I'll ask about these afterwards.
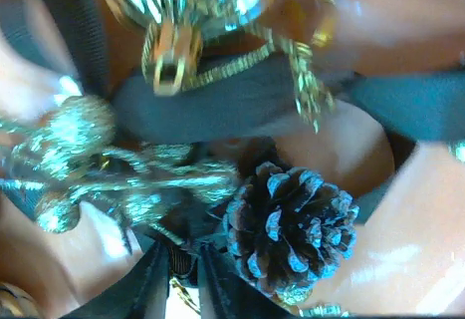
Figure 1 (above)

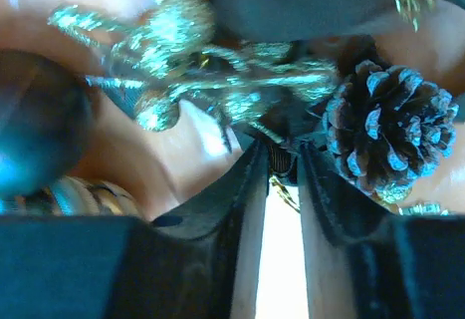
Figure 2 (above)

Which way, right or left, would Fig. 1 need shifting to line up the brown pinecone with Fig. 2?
right
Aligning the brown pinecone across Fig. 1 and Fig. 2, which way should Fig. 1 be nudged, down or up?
up
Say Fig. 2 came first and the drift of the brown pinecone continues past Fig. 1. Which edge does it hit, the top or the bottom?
the bottom
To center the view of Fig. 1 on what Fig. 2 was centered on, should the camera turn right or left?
left
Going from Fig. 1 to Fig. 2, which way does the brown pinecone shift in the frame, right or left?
right
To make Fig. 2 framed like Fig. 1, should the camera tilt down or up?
up
